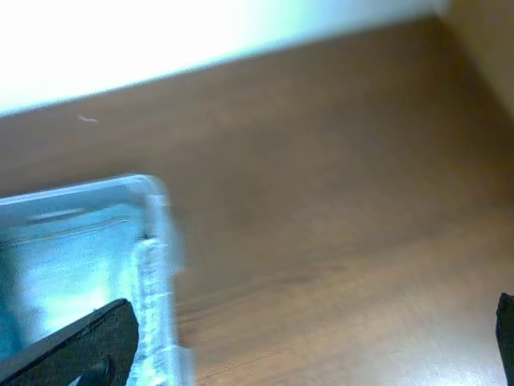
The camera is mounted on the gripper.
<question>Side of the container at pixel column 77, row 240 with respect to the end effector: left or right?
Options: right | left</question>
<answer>left</answer>
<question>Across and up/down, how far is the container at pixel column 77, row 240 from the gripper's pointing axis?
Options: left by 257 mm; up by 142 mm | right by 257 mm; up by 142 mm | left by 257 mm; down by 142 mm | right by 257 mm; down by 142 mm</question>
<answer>left by 257 mm; down by 142 mm</answer>
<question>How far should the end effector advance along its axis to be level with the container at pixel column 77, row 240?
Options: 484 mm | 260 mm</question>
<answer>260 mm</answer>
